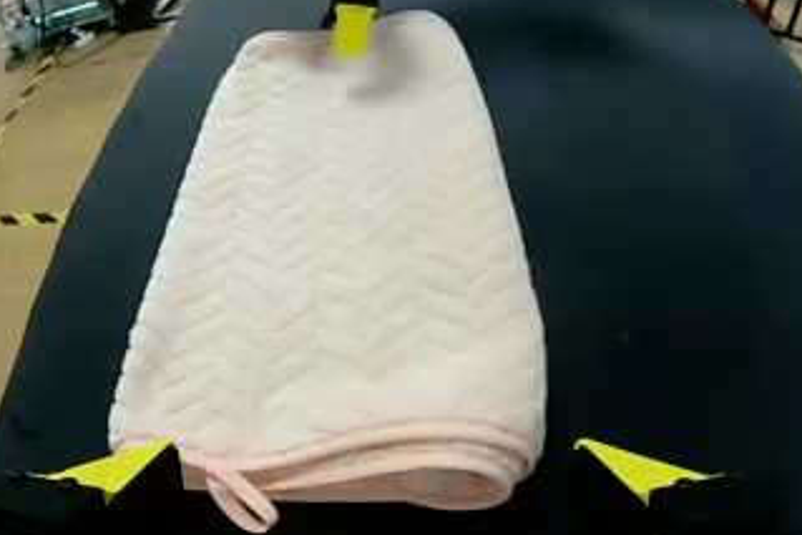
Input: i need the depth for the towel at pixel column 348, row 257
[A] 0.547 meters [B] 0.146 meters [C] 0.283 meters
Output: [C]
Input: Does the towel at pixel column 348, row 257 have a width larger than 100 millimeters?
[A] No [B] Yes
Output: [B]
